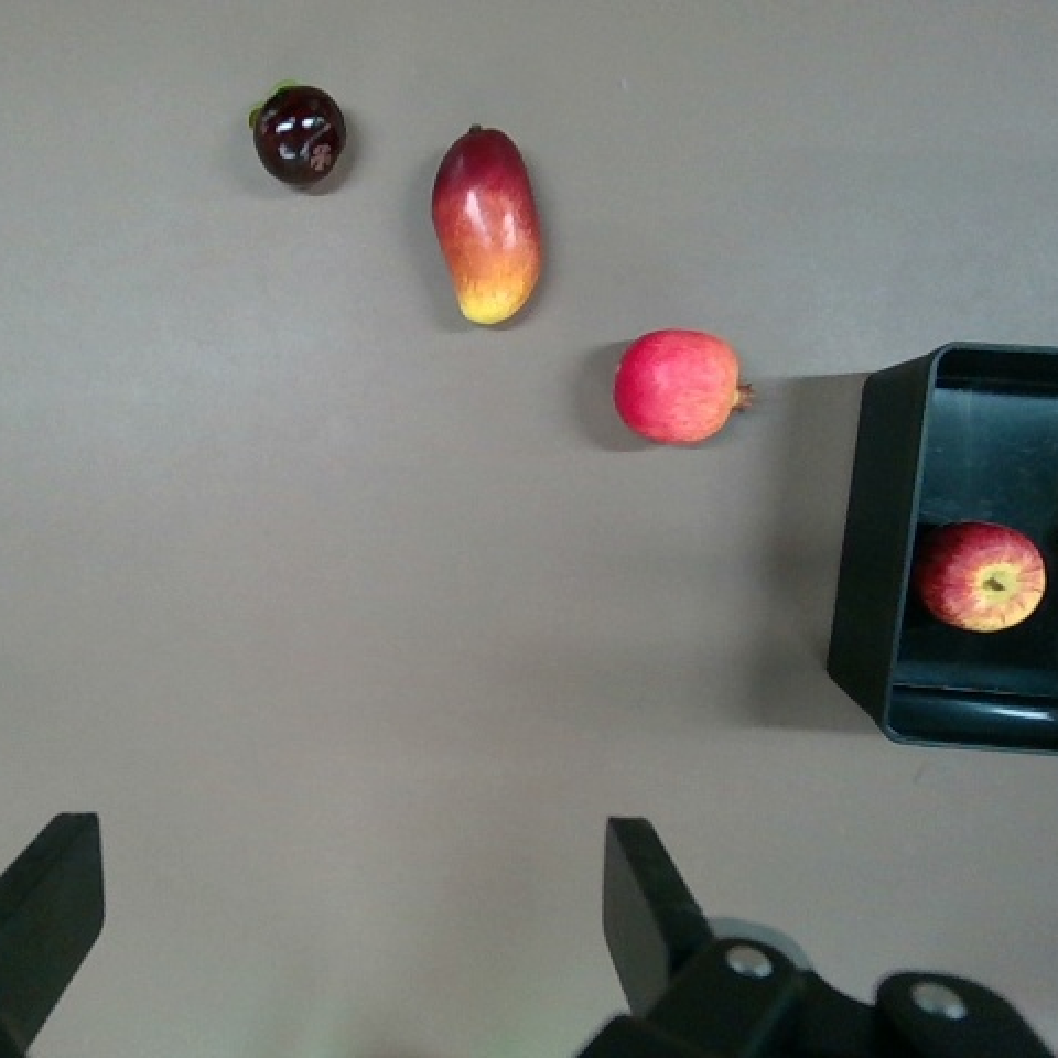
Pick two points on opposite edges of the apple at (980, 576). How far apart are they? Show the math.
Physical size ≈ 7.2 cm
Edges: (980, 523), (980, 633)
Size in the image = 633 - 523 = 110 px
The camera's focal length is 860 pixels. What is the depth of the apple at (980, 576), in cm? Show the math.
Distance = focal length × physical size / size in the image = 860 × 7.2 / 110 = 56.3 cm
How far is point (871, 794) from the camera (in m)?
0.631
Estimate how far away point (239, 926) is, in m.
0.675
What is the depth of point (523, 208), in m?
0.541
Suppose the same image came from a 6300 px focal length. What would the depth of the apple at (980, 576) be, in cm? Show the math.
Distance = focal length × physical size / size in the image = 6300 × 7.2 / 110 = 412.4 cm
